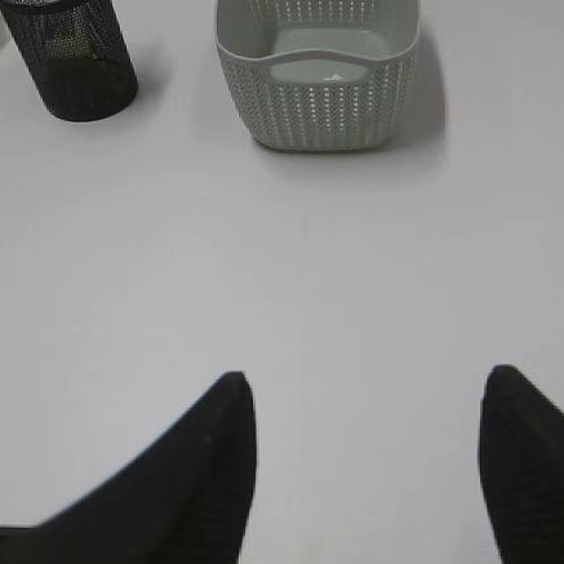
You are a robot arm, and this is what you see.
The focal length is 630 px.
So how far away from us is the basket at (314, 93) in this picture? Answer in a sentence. The camera is 17.1 inches from the basket at (314, 93).
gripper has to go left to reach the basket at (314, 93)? Yes
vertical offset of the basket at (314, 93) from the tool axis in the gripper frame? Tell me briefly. A correction of 0.5 inches up.
